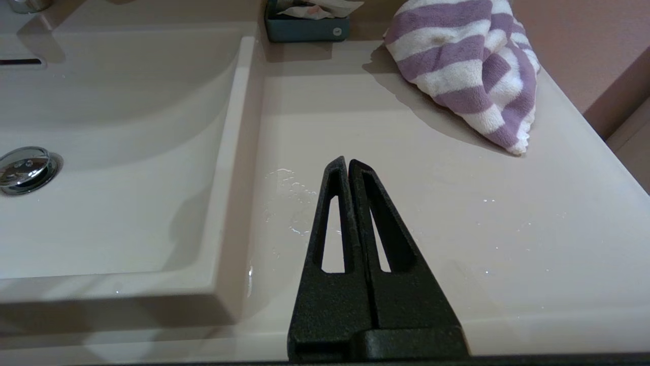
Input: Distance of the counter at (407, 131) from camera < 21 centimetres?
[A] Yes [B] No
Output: B
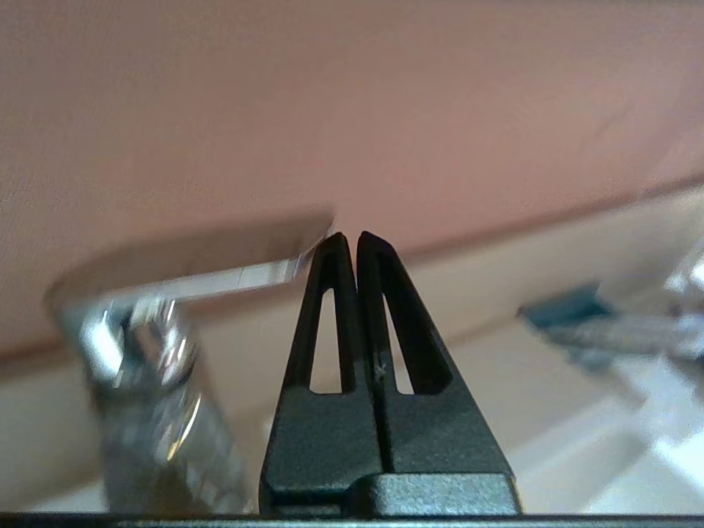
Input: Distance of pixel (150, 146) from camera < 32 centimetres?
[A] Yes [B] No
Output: A
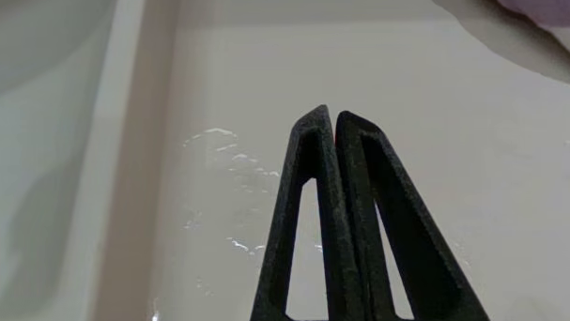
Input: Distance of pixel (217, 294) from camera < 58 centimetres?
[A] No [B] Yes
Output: B
